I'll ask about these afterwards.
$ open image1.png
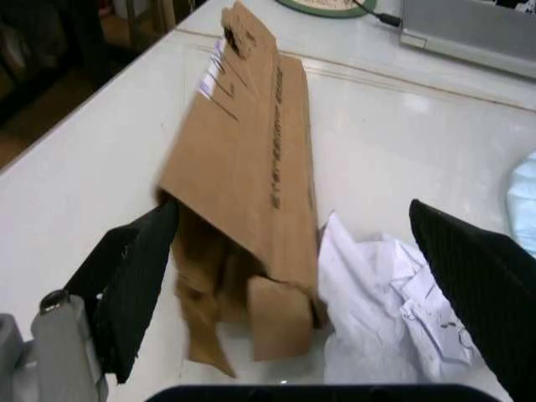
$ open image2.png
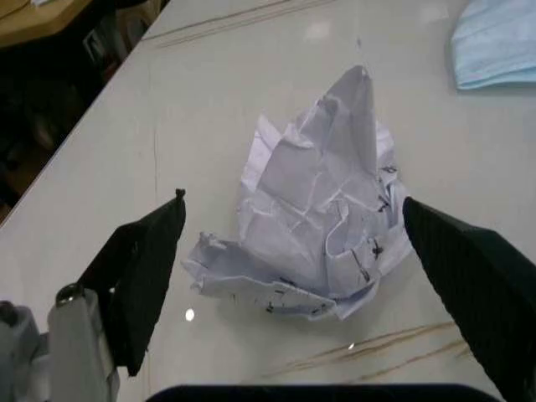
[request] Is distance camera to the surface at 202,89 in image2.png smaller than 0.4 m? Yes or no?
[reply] yes
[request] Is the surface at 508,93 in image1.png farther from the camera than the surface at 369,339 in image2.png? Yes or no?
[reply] yes
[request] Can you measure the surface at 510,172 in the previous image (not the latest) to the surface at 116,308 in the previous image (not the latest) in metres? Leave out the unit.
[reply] 0.329
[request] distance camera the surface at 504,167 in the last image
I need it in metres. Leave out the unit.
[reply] 0.163
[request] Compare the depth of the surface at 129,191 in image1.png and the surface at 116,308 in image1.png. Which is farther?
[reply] surface at 129,191 in image1.png
